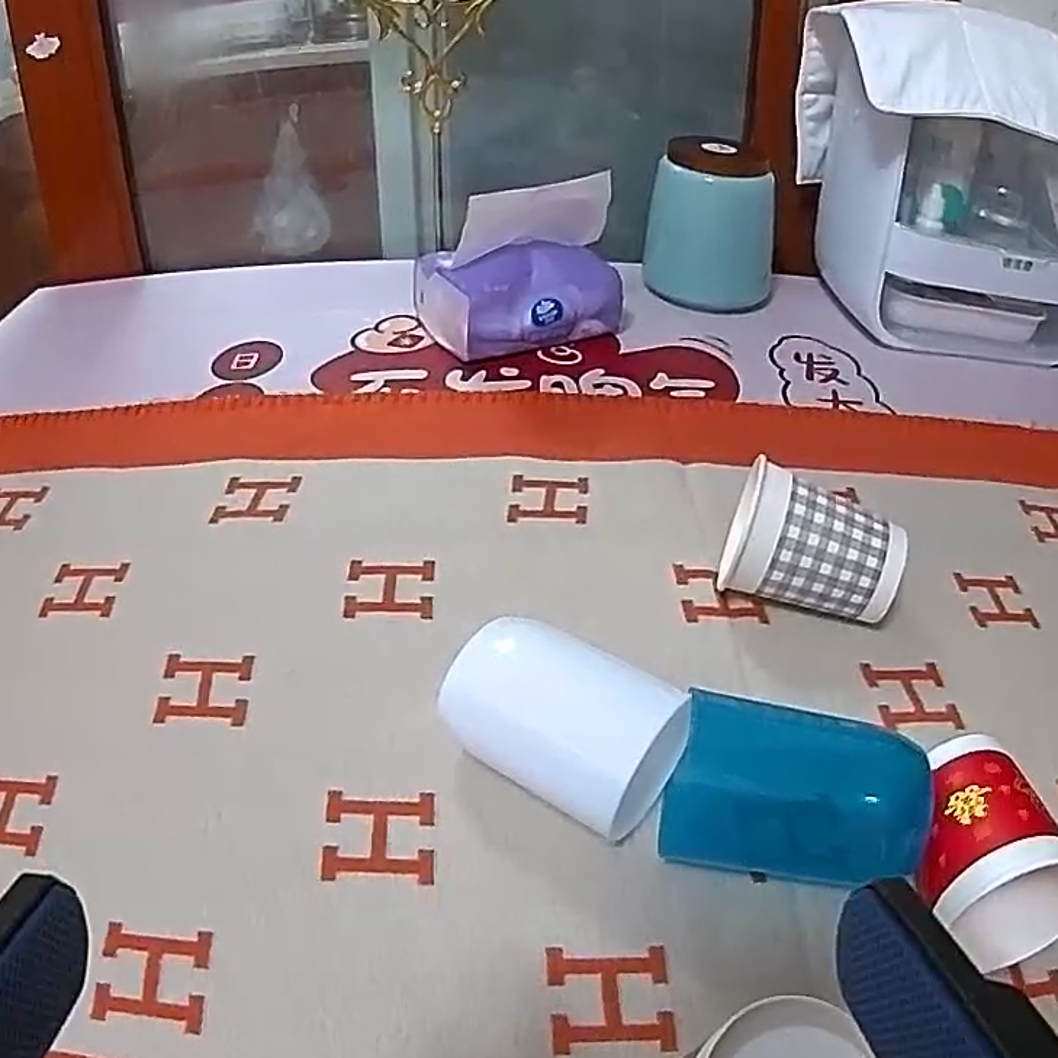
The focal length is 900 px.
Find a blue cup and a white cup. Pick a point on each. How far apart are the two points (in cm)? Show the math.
Blue cup: pixel (790, 790), depth ≈ 30.4 cm
White cup: pixel (549, 723), depth ≈ 33.8 cm
Offset in the image plane ≈ 8.8 cm
Depth offset = 33.8 - 30.4 = 3.4 cm
Distance = √(offset in the image plane² + depth offset²) = √(8.8² + 3.4²) = 9.4 cm
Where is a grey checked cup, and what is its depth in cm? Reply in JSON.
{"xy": [813, 543], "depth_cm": 40.3}
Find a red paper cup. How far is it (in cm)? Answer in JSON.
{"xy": [1002, 854], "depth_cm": 26.7}
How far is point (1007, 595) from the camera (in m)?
0.448
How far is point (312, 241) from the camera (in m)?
0.819
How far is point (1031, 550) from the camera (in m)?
0.475
